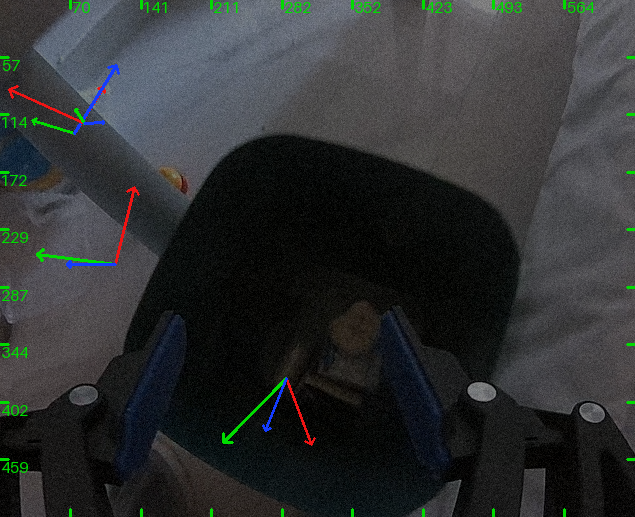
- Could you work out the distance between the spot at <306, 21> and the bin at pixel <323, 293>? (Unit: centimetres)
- Measured point to point, the spot at <306, 21> and the bin at pixel <323, 293> are 51.8 cm apart.
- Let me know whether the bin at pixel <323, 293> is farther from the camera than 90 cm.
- no
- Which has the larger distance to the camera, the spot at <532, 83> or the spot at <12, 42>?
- Measured from the camera, the farther of the spot at <532, 83> and the spot at <12, 42> is the spot at <532, 83>.
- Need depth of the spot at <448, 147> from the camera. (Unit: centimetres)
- In camera coordinates, the spot at <448, 147> has a depth of 55.8 cm.
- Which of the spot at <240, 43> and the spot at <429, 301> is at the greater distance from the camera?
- Of the spot at <240, 43> and the spot at <429, 301>, the one farther from the camera is the spot at <240, 43>.
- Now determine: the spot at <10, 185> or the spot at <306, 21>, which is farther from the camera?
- In terms of distance to the camera, between the spot at <10, 185> and the spot at <306, 21> the larger belongs to the spot at <306, 21>.
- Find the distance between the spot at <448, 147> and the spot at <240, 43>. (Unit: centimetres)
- The spot at <448, 147> and the spot at <240, 43> are 43.3 cm apart.
